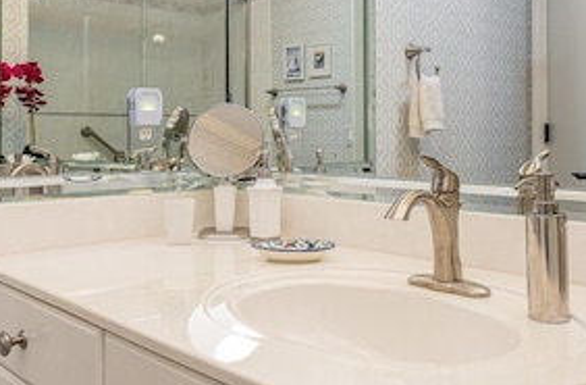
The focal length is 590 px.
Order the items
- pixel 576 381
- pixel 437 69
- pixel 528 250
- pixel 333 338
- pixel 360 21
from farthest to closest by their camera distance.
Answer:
1. pixel 360 21
2. pixel 437 69
3. pixel 333 338
4. pixel 528 250
5. pixel 576 381

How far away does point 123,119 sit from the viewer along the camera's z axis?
4.92 feet

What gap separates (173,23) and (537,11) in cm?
95

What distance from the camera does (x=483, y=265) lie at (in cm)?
106

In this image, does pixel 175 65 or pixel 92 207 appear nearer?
pixel 92 207

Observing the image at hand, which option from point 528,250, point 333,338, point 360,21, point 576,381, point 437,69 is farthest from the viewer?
point 360,21

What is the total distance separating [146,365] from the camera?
2.43ft

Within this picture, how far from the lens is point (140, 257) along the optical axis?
3.99 ft

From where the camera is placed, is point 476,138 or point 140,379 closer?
point 140,379

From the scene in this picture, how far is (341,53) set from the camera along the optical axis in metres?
1.57

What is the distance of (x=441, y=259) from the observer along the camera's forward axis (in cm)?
95

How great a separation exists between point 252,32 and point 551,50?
90cm

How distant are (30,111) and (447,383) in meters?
1.10

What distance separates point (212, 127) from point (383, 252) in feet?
1.86

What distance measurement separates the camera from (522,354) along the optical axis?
64cm

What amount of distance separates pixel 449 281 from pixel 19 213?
86 centimetres

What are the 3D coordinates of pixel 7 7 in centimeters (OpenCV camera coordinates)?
(-60, -40, 126)

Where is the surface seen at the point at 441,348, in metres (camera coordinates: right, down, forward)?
(0.23, 0.23, 0.90)

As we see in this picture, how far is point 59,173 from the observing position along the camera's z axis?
1.35 m

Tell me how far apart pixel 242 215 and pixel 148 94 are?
40cm

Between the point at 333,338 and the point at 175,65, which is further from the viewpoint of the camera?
the point at 175,65

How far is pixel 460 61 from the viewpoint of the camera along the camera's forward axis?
46.8 inches

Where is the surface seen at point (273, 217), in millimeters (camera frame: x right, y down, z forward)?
(-40, 51, 1347)
